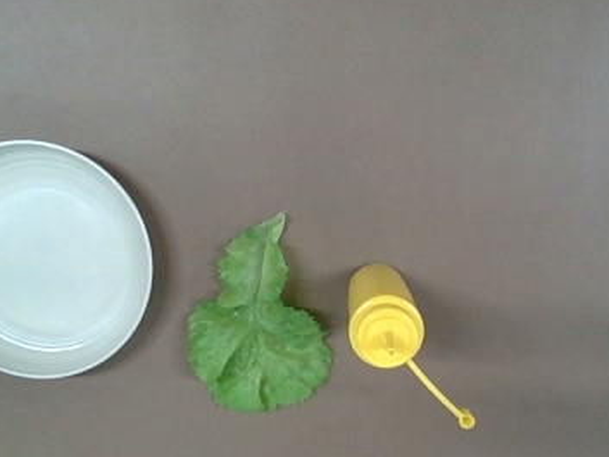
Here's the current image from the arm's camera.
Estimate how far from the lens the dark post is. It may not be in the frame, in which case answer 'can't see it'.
can't see it

